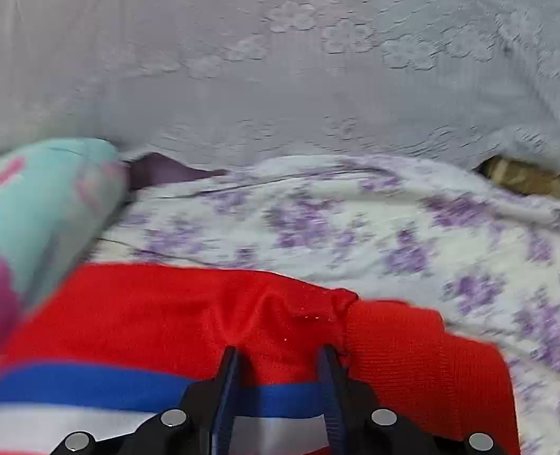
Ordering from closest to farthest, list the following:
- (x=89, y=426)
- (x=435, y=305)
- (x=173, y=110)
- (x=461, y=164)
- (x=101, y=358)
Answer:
(x=89, y=426)
(x=101, y=358)
(x=435, y=305)
(x=461, y=164)
(x=173, y=110)

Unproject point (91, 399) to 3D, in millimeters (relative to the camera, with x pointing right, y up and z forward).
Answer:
(-68, -59, 91)

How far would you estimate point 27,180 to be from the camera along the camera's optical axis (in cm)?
31.8

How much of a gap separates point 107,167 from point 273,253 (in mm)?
264

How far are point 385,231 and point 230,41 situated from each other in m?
0.276

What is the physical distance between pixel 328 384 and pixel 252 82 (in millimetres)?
355

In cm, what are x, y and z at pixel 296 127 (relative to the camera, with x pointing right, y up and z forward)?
(1.9, 12.1, 38.2)

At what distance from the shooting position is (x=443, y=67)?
281 mm

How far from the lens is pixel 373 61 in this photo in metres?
0.305

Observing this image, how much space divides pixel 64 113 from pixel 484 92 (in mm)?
565

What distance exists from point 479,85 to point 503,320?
0.243 meters

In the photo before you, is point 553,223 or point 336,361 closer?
point 336,361

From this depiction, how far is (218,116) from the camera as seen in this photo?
402 millimetres

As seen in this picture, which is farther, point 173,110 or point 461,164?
point 173,110

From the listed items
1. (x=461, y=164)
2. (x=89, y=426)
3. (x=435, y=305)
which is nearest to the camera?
(x=89, y=426)

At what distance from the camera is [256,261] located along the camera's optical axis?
0.315 metres

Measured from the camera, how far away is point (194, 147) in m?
0.437

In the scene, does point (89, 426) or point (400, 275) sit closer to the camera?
point (89, 426)

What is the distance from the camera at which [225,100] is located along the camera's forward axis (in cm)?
38.6

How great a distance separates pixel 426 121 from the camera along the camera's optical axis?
324 mm

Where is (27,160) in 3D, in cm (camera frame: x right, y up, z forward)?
(-34.9, 10.9, 35.1)

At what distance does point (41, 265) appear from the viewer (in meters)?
0.287

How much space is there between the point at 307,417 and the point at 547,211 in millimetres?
377
